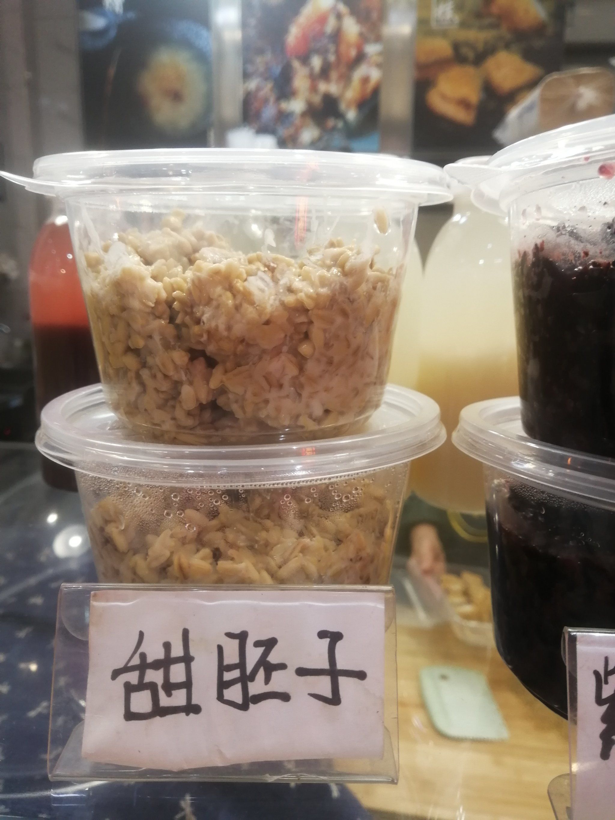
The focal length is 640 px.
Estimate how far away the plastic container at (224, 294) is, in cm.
20.8
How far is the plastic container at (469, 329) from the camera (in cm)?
33.1
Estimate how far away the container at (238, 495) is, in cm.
21.1
